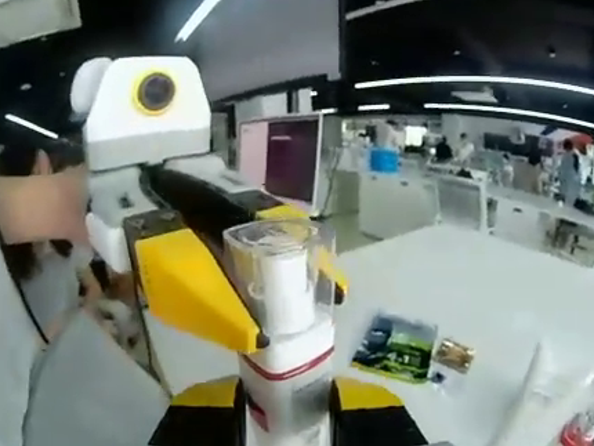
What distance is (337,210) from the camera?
3946mm

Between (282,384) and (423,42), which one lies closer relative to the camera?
(282,384)

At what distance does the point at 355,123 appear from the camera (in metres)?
5.304

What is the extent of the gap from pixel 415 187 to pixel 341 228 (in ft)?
3.893

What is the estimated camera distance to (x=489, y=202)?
6.671ft

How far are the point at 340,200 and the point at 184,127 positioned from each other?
3.789m

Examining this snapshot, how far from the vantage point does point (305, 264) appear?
0.258 ft

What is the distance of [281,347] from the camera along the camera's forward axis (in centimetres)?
7.9

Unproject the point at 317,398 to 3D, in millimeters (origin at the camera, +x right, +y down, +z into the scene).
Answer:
(7, 62, 90)

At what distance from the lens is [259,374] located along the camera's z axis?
0.084 m

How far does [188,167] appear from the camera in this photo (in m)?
0.158

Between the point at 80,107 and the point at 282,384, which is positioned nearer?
the point at 282,384

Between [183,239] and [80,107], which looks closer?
[183,239]

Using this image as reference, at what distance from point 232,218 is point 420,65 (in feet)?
16.283

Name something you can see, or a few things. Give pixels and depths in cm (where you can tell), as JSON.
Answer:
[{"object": "white table", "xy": [502, 319], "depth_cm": 45.5}, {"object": "green packet", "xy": [394, 347], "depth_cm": 41.3}, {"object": "small brown packet", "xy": [452, 355], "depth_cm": 37.8}, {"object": "bottle", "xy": [285, 358], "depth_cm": 8.0}, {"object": "white tube", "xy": [521, 405]}]

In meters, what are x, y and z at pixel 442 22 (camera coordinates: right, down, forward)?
(1.770, -2.497, 2.630)

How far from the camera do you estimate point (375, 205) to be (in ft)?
9.983

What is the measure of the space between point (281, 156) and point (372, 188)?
7.929ft
